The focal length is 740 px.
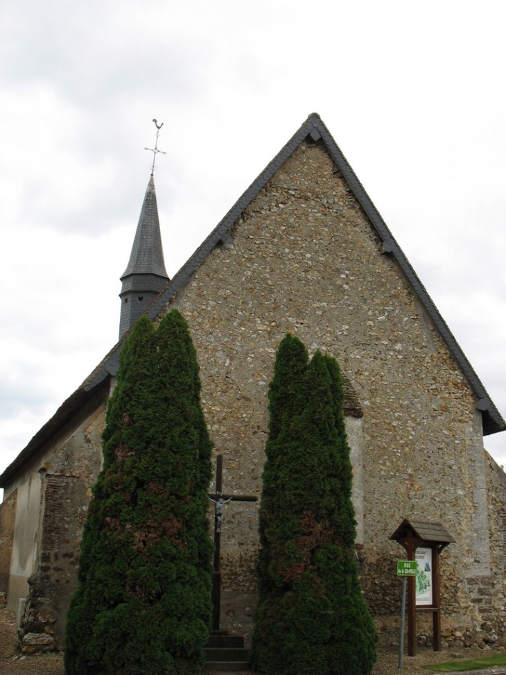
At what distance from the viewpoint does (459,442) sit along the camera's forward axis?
534 inches

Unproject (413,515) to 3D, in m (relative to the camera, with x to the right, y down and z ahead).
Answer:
(2.81, 3.11, 12.88)

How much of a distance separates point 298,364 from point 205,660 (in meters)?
4.19

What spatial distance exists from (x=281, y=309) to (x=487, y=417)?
463cm

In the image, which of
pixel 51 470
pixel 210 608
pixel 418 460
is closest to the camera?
pixel 210 608

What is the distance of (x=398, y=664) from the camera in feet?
34.3

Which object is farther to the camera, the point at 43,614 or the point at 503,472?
the point at 503,472

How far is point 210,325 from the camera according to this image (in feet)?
40.9

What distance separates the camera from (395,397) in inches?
527

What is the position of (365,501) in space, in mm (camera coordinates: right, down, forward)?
(1942, 2820, 12672)

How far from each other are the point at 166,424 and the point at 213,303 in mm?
3422

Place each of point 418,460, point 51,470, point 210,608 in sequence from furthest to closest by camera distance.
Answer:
point 418,460, point 51,470, point 210,608

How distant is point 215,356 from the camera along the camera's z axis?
12383 millimetres

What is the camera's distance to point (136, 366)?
32.8 ft

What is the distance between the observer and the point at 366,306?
538 inches

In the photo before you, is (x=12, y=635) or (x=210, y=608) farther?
(x=12, y=635)

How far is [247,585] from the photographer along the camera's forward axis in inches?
456

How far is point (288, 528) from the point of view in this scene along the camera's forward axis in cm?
995

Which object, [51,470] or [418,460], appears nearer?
[51,470]

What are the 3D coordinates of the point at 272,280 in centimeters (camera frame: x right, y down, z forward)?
(35, -102, 1317)

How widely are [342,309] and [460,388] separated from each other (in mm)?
2741

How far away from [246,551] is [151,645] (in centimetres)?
333

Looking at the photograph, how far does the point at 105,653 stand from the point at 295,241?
25.6 feet
